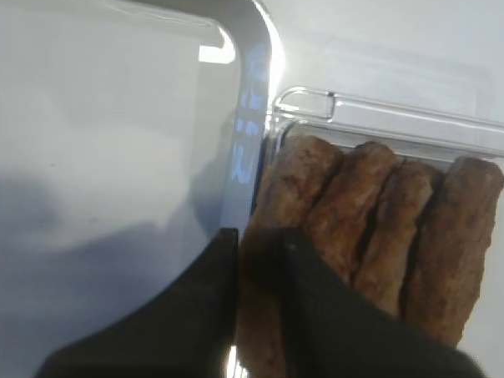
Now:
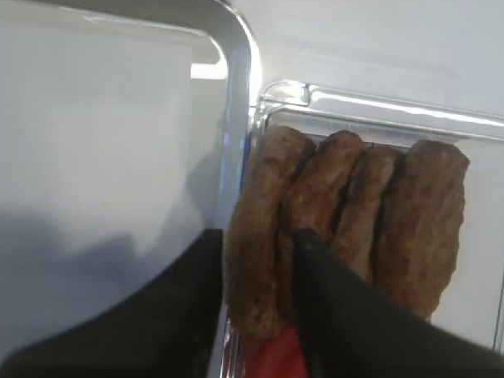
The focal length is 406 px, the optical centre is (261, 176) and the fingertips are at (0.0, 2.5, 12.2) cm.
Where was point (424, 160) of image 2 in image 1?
[467, 183]
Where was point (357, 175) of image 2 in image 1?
[388, 196]
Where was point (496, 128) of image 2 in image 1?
out of view
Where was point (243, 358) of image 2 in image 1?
out of view
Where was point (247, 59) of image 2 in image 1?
[265, 57]
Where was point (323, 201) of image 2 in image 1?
[350, 228]
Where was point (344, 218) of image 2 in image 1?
[372, 247]
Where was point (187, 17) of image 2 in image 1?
[200, 5]
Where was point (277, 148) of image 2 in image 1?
[298, 165]
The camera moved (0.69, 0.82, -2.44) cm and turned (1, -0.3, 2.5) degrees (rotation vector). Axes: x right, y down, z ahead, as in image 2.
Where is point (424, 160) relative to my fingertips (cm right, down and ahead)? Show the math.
Same point in image 1: (467, 183)
Lens distortion: small
Without the rotation = (467, 183) rotated by (-1, 0.3, -2.5) degrees = (470, 181)
Parallax in x = 470 - 424 = 46 px
Pixels from centre = 470 - 261 = 209 px
Depth = (focal length × move right - pixels from centre × move ahead) / parallax = (406 × 0.69 - 209 × (-2.44)) / 46 = (280.14 - (-509.96)) / 46 = 790.1 / 46 = 17.2 cm
Right of the camera = (x - centre x) × depth / focal length = (424 - 261) × 17.2 / 406 = 6.9 cm
Down from the camera = (y - centre y) × depth / focal length = (160 - 176) × 17.2 / 406 = -0.7 cm
Offset = (right, down, depth) - fingertips = (6.9, -0.7, 17.2) - (0.0, 2.5, 12.2) = (6.9, -3.2, 5.0) cm
Between the fingers? no
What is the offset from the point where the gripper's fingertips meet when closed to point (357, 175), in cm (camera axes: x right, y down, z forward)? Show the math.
Same point in image 1: (388, 196)
Lens distortion: small
Without the rotation = (388, 196) rotated by (-1, 0.3, -2.5) degrees = (391, 198)
Parallax in x = 391 - 357 = 34 px
Pixels from centre = 391 - 261 = 130 px
Depth = (focal length × move right - pixels from centre × move ahead) / parallax = (406 × 0.69 - 130 × (-2.44)) / 34 = (280.14 - (-317.2)) / 34 = 597.34 / 34 = 17.6 cm
Right of the camera = (x - centre x) × depth / focal length = (357 - 261) × 17.6 / 406 = 4.2 cm
Down from the camera = (y - centre y) × depth / focal length = (175 - 176) × 17.6 / 406 = 0.0 cm
Offset = (right, down, depth) - fingertips = (4.2, 0.0, 17.6) - (0.0, 2.5, 12.2) = (4.2, -2.5, 5.4) cm
Between the fingers? no
